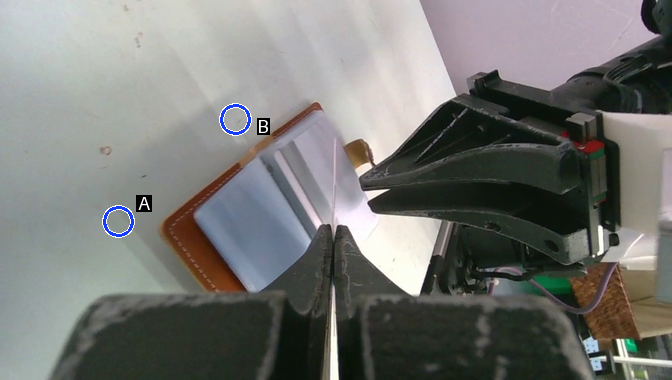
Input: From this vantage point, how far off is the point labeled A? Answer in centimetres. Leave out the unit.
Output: 13.8
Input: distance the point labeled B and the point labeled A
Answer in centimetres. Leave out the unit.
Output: 8.4
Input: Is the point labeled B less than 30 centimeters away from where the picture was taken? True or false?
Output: True
